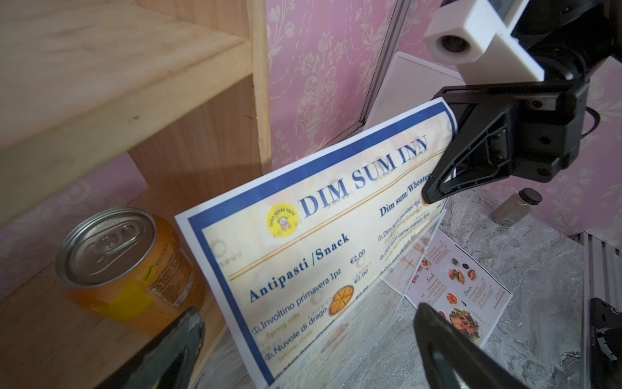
In this picture, how far from the camera is the surface at (439,102), in cm?
Answer: approximately 17 cm
Give me the range from the camera to the surface at (437,38). Give it in cm.
Answer: approximately 15 cm
Which one is closer up, the surface at (94,85) or the surface at (514,306)?
Answer: the surface at (94,85)
Can you tell me whether the surface at (304,65) or the surface at (500,169) is closer to the camera?
Answer: the surface at (500,169)
Straight-line distance, the surface at (439,102) to the surface at (437,38), in cm?
Answer: approximately 4 cm
please estimate depth for the surface at (295,104)
Give it in cm.
Answer: approximately 53 cm
In three-dimensional space, how far apart are the surface at (94,85) and the surface at (514,306), in cm?
Answer: approximately 71 cm
